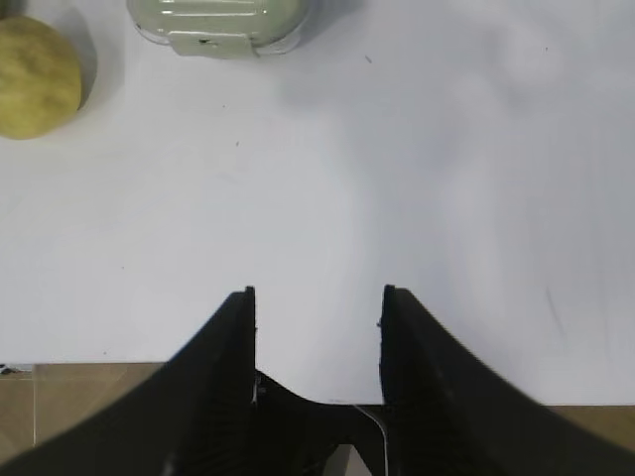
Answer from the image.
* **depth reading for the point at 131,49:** 32.1 centimetres
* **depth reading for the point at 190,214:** 30.6 centimetres
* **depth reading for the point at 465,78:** 28.6 centimetres
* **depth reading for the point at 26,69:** 27.2 centimetres
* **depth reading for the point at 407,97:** 29.0 centimetres
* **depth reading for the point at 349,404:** 28.6 centimetres
